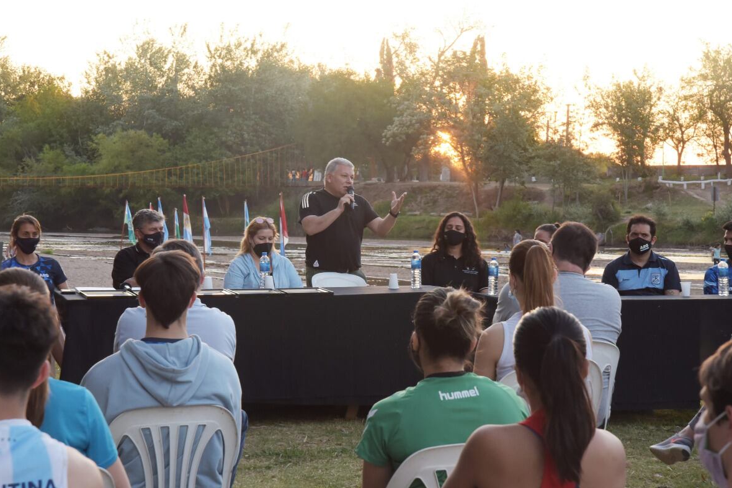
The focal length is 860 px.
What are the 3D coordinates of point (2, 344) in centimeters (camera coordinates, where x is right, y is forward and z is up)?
(-76, 180, -21)

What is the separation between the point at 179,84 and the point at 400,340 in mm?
66953

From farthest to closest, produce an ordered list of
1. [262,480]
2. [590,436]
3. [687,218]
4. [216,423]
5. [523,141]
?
[523,141], [687,218], [262,480], [216,423], [590,436]

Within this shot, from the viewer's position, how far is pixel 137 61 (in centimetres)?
7275

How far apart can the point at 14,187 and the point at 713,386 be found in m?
74.2

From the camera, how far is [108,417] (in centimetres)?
295

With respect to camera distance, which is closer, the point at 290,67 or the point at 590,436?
the point at 590,436

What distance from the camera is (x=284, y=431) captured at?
6.25m

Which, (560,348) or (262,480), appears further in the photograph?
(262,480)

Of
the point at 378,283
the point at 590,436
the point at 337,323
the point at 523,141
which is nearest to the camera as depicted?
the point at 590,436

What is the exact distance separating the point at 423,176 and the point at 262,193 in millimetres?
12238

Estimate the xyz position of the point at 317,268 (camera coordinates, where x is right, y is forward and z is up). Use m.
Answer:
(-0.44, 7.79, -0.23)

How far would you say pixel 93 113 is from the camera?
245 ft

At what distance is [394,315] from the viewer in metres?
6.46

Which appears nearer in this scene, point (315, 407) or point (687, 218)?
point (315, 407)

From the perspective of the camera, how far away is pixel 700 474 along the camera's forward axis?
533 centimetres

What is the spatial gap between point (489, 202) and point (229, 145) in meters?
22.1

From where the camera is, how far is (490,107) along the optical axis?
49.9 meters

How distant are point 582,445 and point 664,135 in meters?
52.8

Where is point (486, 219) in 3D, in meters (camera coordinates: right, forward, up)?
(6.52, 46.41, 1.31)

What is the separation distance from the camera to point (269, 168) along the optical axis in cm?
6337

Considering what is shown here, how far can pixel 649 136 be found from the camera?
48.5 metres

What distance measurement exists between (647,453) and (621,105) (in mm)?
44199
